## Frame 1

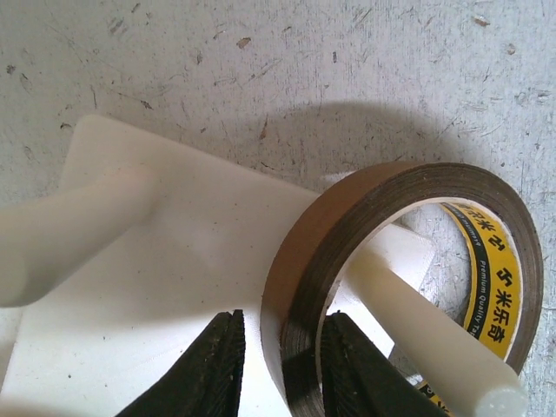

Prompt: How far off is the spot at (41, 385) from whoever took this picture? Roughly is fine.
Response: 11 cm.

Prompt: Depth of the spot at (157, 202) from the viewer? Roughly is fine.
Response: 10 cm.

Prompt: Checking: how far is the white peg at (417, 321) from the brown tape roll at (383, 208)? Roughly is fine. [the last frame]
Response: 3 cm.

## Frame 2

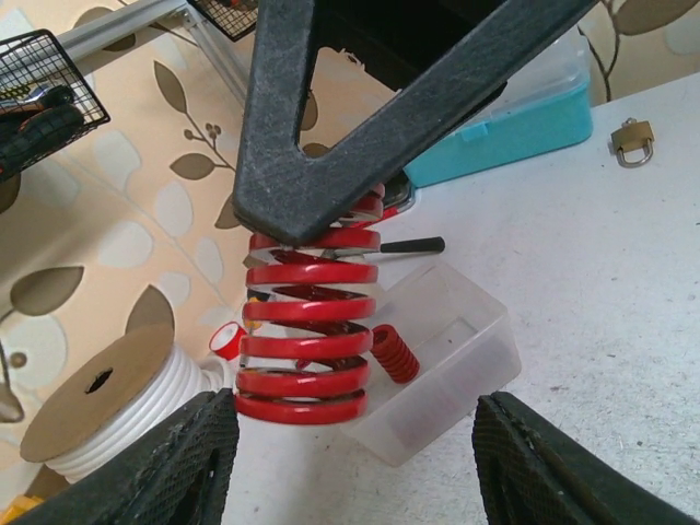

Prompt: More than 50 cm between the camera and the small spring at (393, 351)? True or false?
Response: False.

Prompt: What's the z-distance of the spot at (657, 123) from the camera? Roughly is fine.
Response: 49 cm.

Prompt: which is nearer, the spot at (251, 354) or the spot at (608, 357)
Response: The spot at (251, 354).

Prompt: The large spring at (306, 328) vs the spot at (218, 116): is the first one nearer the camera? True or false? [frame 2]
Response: True.

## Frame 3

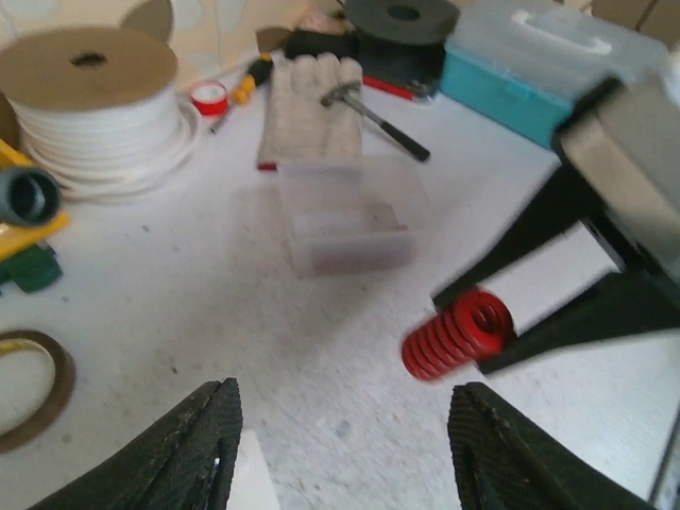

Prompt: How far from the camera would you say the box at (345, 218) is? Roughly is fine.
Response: 49 cm.

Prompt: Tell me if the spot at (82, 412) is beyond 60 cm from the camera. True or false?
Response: False.

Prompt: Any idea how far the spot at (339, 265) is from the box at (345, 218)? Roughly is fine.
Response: 9 cm.

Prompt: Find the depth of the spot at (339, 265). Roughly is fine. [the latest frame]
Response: 43 cm.

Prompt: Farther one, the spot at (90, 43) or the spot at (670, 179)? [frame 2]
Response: The spot at (90, 43).

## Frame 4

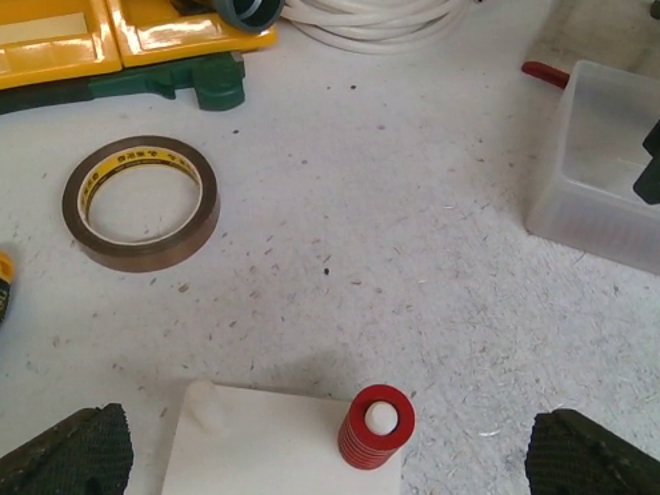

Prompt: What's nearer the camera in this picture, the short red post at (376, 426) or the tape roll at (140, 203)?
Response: The short red post.

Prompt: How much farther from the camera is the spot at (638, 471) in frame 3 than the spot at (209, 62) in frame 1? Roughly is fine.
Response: 24 cm.

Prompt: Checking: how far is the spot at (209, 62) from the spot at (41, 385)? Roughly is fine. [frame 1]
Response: 12 cm.

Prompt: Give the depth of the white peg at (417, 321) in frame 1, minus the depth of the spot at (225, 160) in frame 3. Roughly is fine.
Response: -46 cm.

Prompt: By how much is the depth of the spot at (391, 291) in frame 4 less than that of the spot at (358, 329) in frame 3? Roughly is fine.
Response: 7 cm.

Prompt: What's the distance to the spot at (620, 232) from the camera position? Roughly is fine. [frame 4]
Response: 33 cm.

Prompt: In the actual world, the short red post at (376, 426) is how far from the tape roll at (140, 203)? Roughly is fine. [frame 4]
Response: 23 cm.

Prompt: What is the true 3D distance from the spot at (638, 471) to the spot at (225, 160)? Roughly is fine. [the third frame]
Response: 54 cm.

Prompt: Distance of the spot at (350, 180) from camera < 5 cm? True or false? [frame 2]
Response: False.

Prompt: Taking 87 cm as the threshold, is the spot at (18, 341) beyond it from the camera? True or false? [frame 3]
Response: False.

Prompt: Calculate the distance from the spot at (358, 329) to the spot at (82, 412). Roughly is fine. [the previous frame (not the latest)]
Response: 25 cm.

